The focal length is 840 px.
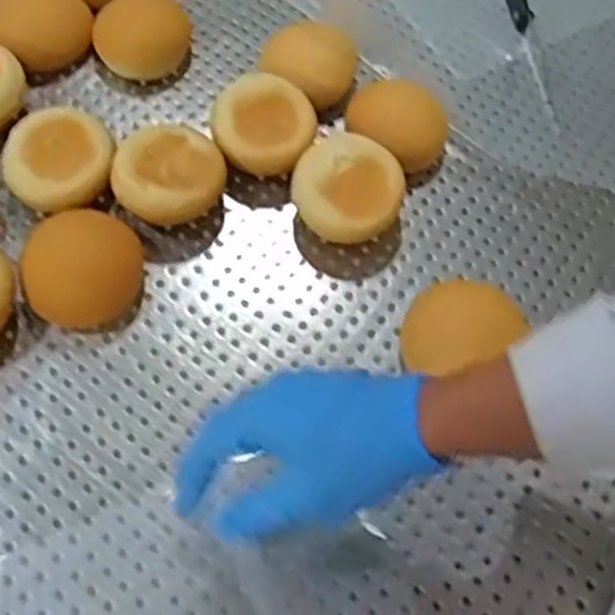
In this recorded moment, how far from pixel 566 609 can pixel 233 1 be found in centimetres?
55.0

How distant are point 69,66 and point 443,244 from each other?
341 millimetres

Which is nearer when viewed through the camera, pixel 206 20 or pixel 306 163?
pixel 306 163

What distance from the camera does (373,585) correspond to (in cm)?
54.7

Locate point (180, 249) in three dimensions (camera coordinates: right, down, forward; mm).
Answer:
(-95, -46, 634)

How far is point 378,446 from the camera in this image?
426mm

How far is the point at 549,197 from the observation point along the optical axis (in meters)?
0.662

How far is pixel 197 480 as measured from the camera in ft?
1.513

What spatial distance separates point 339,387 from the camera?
46.3cm

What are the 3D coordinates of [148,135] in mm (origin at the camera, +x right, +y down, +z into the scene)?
(-117, -128, 608)

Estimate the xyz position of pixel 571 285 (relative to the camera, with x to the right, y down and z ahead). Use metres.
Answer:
(0.198, -0.019, 0.631)

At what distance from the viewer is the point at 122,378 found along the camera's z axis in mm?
595

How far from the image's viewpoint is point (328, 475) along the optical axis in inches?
16.91

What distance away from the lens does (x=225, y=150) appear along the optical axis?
0.630m

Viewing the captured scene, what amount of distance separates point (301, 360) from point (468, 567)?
16.6 centimetres

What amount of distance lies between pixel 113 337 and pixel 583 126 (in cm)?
41.7

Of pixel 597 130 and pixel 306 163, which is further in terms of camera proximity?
pixel 597 130

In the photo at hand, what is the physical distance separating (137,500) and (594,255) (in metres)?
0.370

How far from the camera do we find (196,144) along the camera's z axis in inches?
23.99

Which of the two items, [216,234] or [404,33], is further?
[404,33]

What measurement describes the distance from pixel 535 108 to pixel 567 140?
4.0cm
